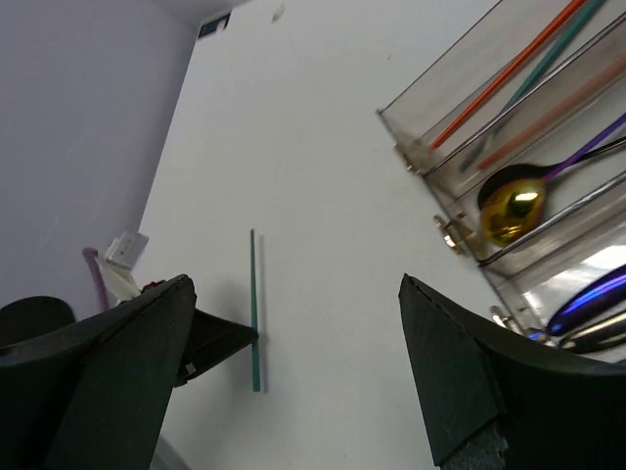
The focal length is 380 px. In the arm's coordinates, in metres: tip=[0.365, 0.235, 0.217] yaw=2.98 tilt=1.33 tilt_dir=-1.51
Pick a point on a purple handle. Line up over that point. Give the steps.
Purple handle: at (592, 144)
Going straight down, the gripper lands at: (480, 333)
Offset right in the picture ≈ 0.098 m
Offset up in the picture ≈ 0.118 m
Picture right, in the arm's axes = (cos(yaw), sin(yaw)) = (cos(2.98), sin(2.98)) = (-0.987, 0.161)
Picture up, in the arm's axes = (-sin(yaw), cos(yaw)) = (-0.161, -0.987)
Move = offset right × picture right + offset up × picture up = 0.098 × (-0.987, 0.161) + 0.118 × (-0.161, -0.987) = (-0.116, -0.101) m
Goal = tip + move = (0.365, 0.235) + (-0.116, -0.101) = (0.249, 0.134) m
Length of the move = √((-0.116)² + (-0.101)²) = 0.154 m
Lined up already (within 0.02 m)? 0.154 ≥ 0.02, so no
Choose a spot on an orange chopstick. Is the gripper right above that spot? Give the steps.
Orange chopstick: at (507, 72)
Going straight down, the gripper lands at: (480, 333)
Offset right in the picture ≈ 0.057 m
Offset up in the picture ≈ 0.209 m
Picture right, in the arm's axes = (cos(yaw), sin(yaw)) = (cos(2.98), sin(2.98)) = (-0.987, 0.161)
Picture up, in the arm's axes = (-sin(yaw), cos(yaw)) = (-0.161, -0.987)
Move = offset right × picture right + offset up × picture up = 0.057 × (-0.987, 0.161) + 0.209 × (-0.161, -0.987) = (-0.090, -0.197) m
Goal = tip + move = (0.365, 0.235) + (-0.090, -0.197) = (0.275, 0.038) m
Length of the move = √((-0.090)² + (-0.197)²) = 0.217 m
Lined up (within 0.02 m)? 0.217 ≥ 0.02, so no
